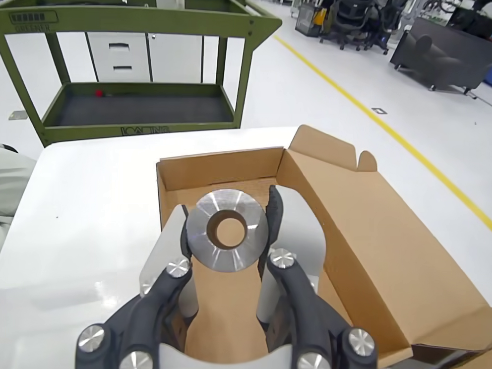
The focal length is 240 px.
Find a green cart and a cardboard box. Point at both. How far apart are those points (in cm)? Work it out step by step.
Green cart: at (84, 110), depth ≈ 86.6 cm
Cardboard box: at (388, 276), depth ≈ 27.4 cm
Offset across the image ≈ 87.2 cm
Depth offset = 86.6 - 27.4 = 59.2 cm
Straight-line distance = √(offset across the image² + depth offset²) = √(87.2² + 59.2²) = 105.4 cm
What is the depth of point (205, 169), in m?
0.396
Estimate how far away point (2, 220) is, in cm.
48.4
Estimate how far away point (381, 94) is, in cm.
241.6
